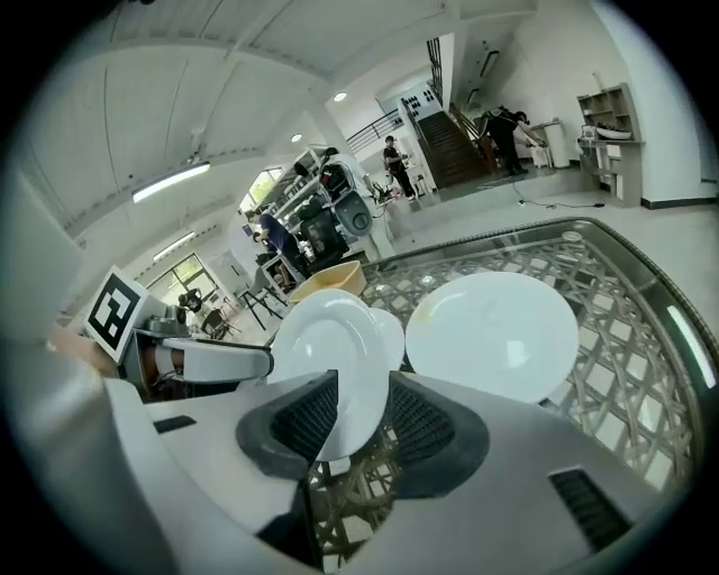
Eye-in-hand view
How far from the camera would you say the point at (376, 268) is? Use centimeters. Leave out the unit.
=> 38.8
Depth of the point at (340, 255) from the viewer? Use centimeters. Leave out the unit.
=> 202.1
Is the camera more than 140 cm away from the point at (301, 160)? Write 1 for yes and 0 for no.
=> 1
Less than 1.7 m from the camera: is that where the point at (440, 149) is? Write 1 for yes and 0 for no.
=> 0
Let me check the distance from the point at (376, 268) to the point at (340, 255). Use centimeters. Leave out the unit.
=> 169.7
